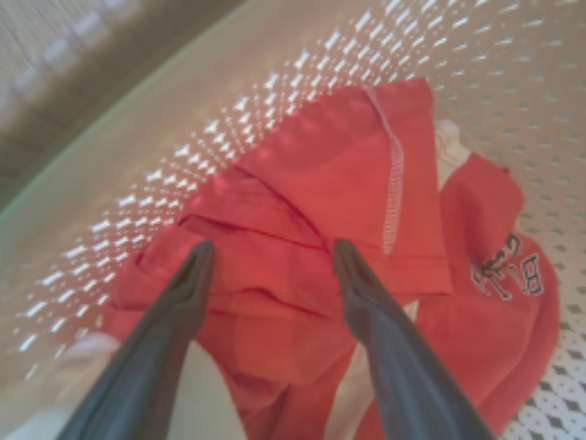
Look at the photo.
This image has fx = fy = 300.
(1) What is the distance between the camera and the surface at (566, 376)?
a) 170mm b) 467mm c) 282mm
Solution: a
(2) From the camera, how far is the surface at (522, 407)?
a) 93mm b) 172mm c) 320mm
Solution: b
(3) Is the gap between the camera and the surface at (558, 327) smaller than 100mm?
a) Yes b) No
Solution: b
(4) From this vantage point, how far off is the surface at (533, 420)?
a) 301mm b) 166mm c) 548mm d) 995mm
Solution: b
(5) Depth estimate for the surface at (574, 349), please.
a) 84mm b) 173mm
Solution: b
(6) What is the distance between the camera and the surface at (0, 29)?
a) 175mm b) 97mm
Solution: a
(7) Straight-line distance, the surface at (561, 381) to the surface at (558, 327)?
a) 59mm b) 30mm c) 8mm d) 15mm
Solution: b
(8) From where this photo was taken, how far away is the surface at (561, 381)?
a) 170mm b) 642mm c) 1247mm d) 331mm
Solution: a
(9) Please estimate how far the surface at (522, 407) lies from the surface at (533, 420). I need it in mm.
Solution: 8mm
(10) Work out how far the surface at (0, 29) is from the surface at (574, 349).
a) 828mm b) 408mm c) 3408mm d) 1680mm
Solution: b
